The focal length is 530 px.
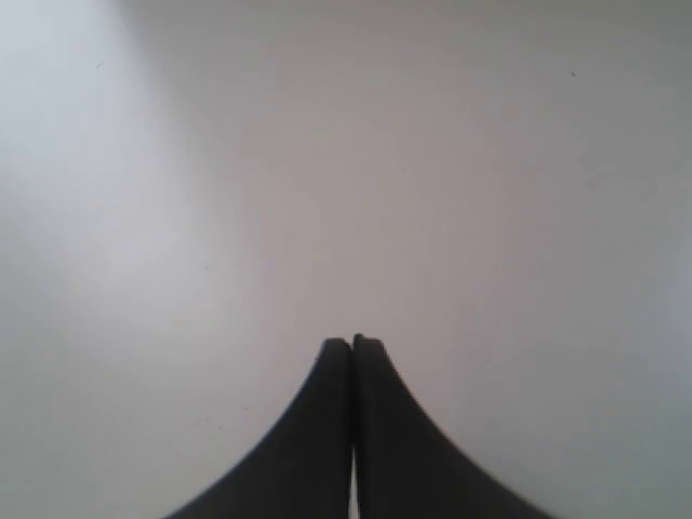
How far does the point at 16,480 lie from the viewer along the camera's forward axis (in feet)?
0.691

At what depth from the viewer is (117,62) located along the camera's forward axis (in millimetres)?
424

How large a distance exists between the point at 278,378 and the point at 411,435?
0.532ft

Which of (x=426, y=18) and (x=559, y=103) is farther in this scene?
(x=426, y=18)

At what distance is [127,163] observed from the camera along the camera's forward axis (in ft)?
1.109

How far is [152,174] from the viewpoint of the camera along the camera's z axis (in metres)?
0.330

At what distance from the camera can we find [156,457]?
0.213m

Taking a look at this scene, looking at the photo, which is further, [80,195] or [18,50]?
[18,50]

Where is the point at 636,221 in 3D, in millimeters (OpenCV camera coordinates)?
(152, -7, 279)

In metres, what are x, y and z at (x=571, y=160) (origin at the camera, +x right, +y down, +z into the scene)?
(0.133, -0.044, 0.314)

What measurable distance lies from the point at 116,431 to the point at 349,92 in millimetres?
259

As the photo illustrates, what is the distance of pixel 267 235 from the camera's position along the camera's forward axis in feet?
0.952

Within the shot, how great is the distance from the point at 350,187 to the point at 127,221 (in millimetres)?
129

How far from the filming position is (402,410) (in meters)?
0.086

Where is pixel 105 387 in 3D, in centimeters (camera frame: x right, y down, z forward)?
(-10.4, 6.7, 23.5)

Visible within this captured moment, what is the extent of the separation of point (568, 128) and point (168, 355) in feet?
0.876

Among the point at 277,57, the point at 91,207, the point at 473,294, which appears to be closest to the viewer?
the point at 473,294

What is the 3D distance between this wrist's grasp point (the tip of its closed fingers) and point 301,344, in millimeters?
126

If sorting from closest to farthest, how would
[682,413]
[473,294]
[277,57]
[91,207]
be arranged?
1. [682,413]
2. [473,294]
3. [91,207]
4. [277,57]

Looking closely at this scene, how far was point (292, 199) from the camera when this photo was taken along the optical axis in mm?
308

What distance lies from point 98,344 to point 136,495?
0.248ft

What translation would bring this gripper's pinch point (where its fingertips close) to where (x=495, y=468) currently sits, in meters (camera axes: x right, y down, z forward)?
(0.056, 0.056, 0.083)

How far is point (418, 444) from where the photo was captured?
0.076m

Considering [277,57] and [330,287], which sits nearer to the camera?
[330,287]

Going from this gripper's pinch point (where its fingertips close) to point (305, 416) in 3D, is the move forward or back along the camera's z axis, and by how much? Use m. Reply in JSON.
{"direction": "back", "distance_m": 0.036}

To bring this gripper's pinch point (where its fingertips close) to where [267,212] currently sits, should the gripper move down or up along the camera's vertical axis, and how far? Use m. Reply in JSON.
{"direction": "up", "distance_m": 0.045}

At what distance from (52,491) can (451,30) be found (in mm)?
394
